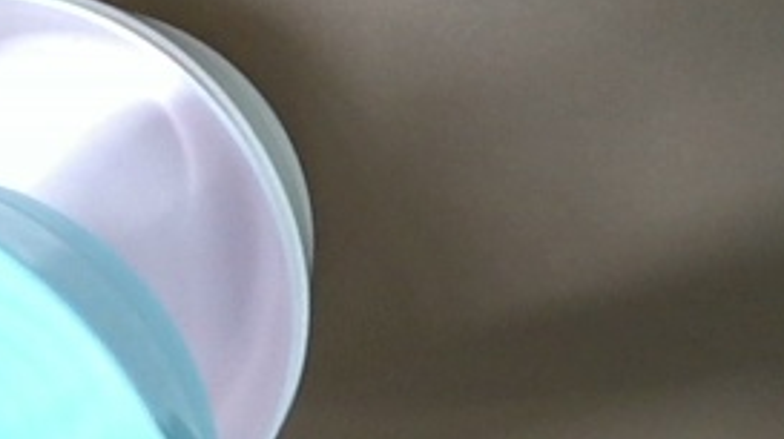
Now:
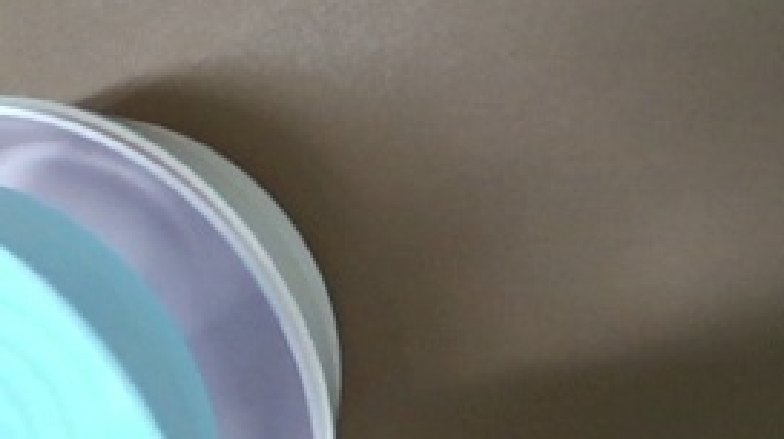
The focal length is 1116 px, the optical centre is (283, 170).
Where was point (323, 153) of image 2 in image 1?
[295, 39]
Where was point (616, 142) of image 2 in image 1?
[562, 23]
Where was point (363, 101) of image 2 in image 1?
out of view
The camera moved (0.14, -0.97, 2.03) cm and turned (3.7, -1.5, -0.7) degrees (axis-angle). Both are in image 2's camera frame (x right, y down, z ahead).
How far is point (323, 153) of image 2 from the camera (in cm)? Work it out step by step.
Match in image 1: (295, 39)
Lens distortion: small
With the camera's turn undone = (295, 39) rotated by (-3.7, 1.5, 0.7) degrees = (325, 112)
Parallax in y = 112 − 153 = -41 px
Pixels from centre = 112 − 170 = -58 px
Depth = (focal length × move down − pixels from centre × move ahead) / parallax = (1116 × (-0.97) − (-58) × 2.03) / (-41) = (-1082.52 − (-117.74)) / (-41) = -964.78 / (-41) = 23.5 cm
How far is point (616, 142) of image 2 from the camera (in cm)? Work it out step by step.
Match in image 1: (562, 23)
Lens distortion: small
With the camera's turn undone = (562, 23) rotated by (-3.7, 1.5, 0.7) degrees = (593, 99)
Parallax in y = 99 − 142 = -43 px
Pixels from centre = 99 − 170 = -71 px
Depth = (focal length × move down − pixels from centre × move ahead) / parallax = (1116 × (-0.97) − (-71) × 2.03) / (-43) = (-1082.52 − (-144.13)) / (-43) = -938.39 / (-43) = 21.8 cm
